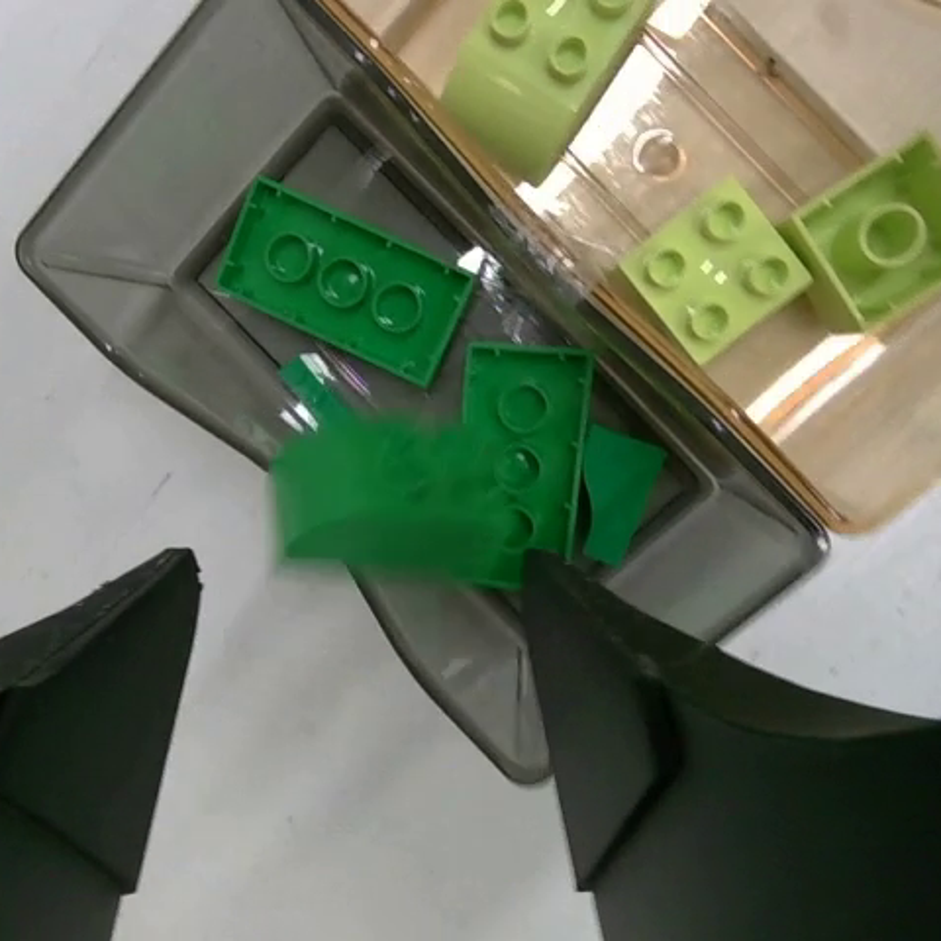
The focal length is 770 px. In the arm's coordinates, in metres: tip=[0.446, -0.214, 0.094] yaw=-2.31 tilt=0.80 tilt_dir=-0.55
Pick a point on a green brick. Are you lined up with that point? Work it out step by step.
Green brick: at (310, 265)
Going straight down, the gripper lands at: (384, 537)
Error right in the picture ~ -0.023 m
Error up in the picture ~ 0.067 m
Picture right, in the arm's axes = (cos(yaw), sin(yaw)) = (cos(-2.31), sin(-2.31)) = (-0.674, -0.739)
Picture up, in the arm's axes = (-sin(yaw), cos(yaw)) = (0.739, -0.674)
Move = error right * picture right + error up * picture up = -0.023 * (-0.674, -0.739) + 0.067 * (0.739, -0.674) = (0.065, -0.028) m
New position = tip + move = (0.446, -0.214) + (0.065, -0.028) = (0.511, -0.242) m
Length of the move = sqrt(0.065**2 + (-0.028)**2) = 0.071 m
Lined up (within 0.02 m)? 0.071 >= 0.02, so no
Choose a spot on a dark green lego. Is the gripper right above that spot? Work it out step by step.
Dark green lego: at (620, 465)
Going straight down, the gripper lands at: (384, 537)
Error right in the picture ~ 0.055 m
Error up in the picture ~ 0.015 m
Picture right, in the arm's axes = (cos(yaw), sin(yaw)) = (cos(-2.31), sin(-2.31)) = (-0.674, -0.739)
Picture up, in the arm's axes = (-sin(yaw), cos(yaw)) = (0.739, -0.674)
Move = error right * picture right + error up * picture up = 0.055 * (-0.674, -0.739) + 0.015 * (0.739, -0.674) = (-0.026, -0.051) m
New position = tip + move = (0.446, -0.214) + (-0.026, -0.051) = (0.420, -0.265) m
Length of the move = sqrt((-0.026)**2 + (-0.051)**2) = 0.057 m
Lined up (within 0.02 m)? 0.057 >= 0.02, so no
